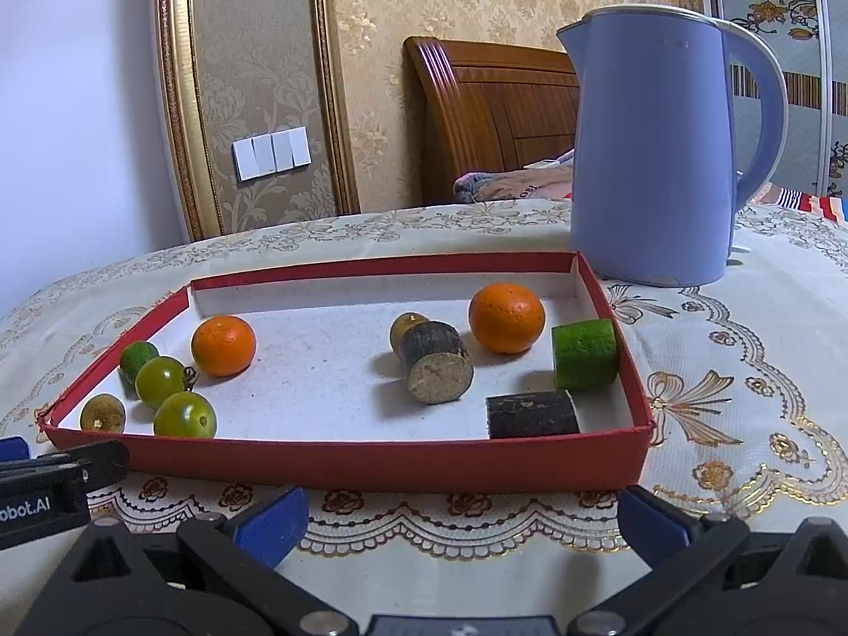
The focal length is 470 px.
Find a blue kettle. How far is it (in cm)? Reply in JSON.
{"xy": [660, 163], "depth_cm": 31.4}
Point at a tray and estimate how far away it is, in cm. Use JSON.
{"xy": [363, 457], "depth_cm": 17.3}
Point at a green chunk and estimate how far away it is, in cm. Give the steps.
Position in the image: (585, 354)
Endpoints: (583, 321), (589, 391)
Span in pixels = sqrt((589 - 583)^2 + (391 - 321)^2) = 70 px
Physical span: about 3.4 cm
Depth = focal length * physical span / span in pixels = 470 * 3.4 / 70 = 22.8 cm
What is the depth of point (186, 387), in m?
0.249
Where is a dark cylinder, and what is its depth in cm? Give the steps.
Position in the image: (531, 414)
Endpoints: (487, 419), (575, 411)
Span in pixels = sqrt((575 - 487)^2 + (419 - 411)^2) = 88 px
Physical span: about 3.3 cm
Depth = focal length * physical span / span in pixels = 470 * 3.3 / 88 = 17.6 cm
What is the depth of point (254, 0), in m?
0.699
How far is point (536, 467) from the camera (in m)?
0.172
